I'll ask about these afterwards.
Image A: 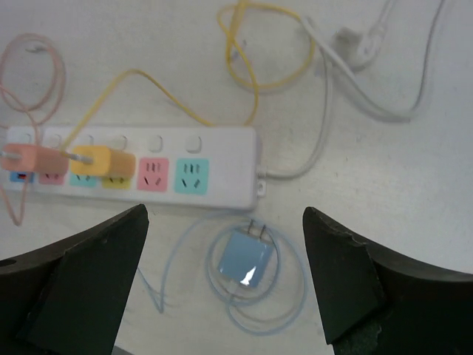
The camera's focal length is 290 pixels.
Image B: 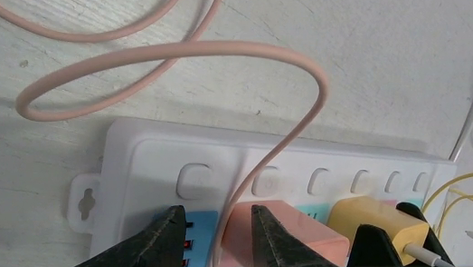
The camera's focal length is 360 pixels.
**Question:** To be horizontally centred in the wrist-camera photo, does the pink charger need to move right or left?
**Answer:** Left

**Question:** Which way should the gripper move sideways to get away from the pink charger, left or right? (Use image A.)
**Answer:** Right

